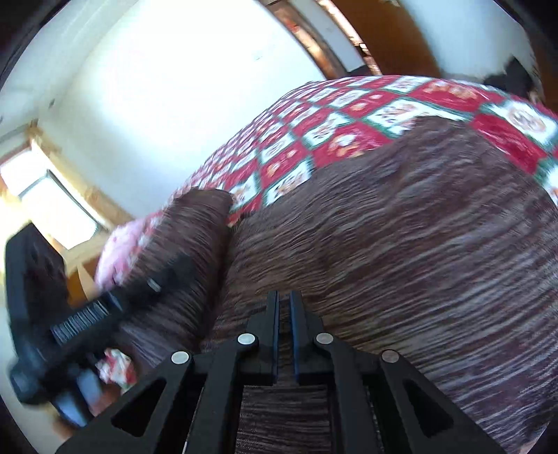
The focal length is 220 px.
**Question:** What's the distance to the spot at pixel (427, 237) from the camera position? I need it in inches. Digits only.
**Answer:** 4.0

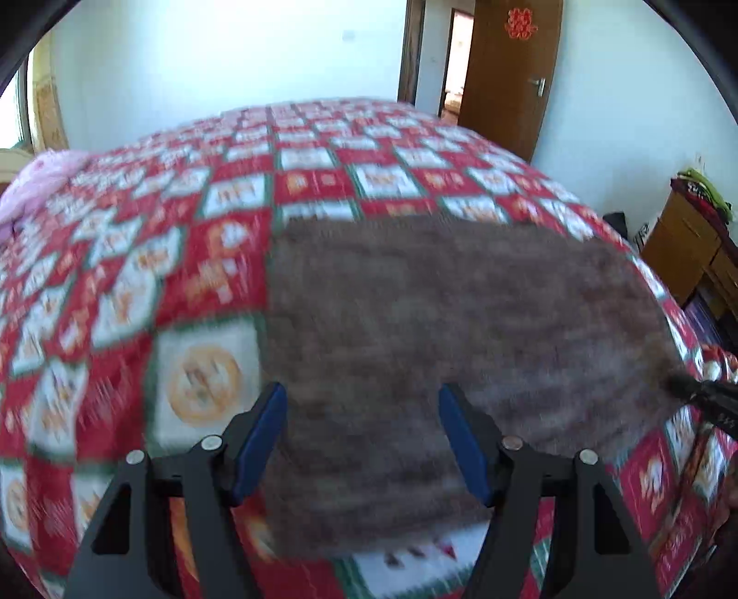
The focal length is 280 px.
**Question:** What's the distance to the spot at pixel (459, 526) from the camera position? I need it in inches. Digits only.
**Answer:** 4.1

